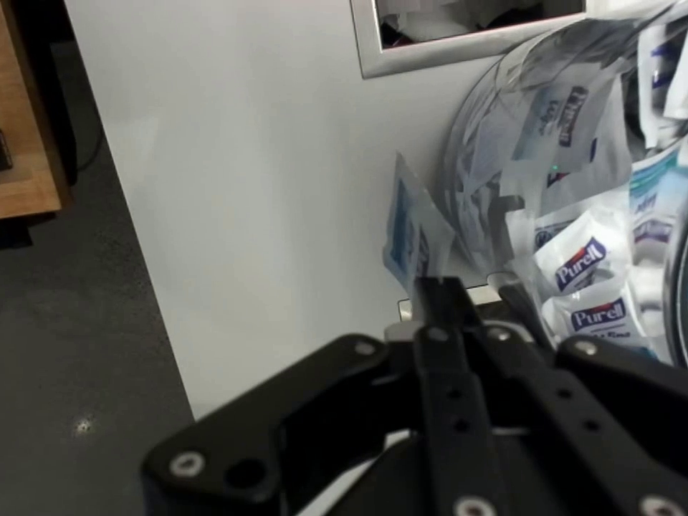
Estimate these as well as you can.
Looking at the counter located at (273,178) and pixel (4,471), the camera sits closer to the counter located at (273,178).
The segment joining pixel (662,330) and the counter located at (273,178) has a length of 30 cm.
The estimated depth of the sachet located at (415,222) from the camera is 19 cm.
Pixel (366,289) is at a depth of 44 cm.
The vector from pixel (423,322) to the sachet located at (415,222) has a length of 5 cm.
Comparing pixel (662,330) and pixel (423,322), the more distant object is pixel (662,330).
